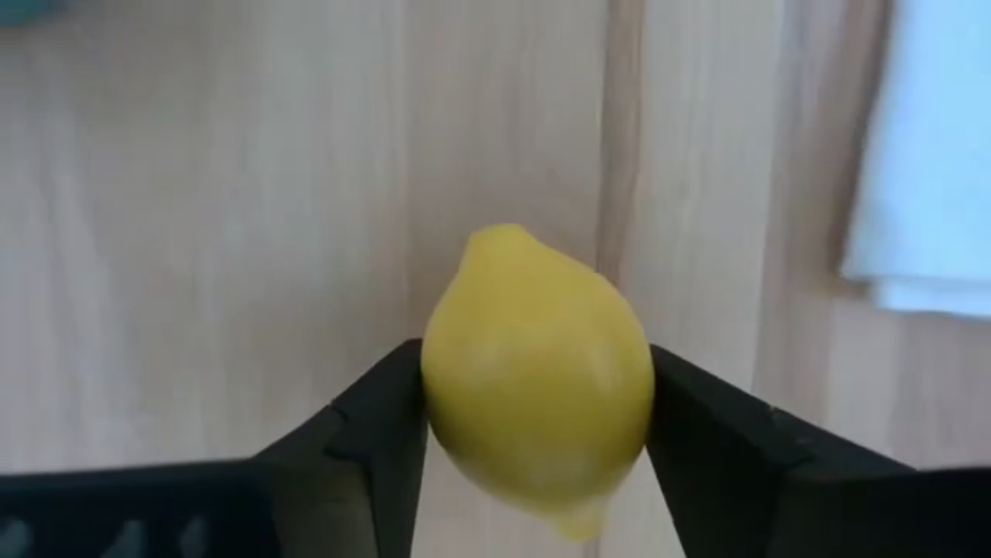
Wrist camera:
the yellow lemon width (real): 43mm
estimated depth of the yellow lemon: 81mm
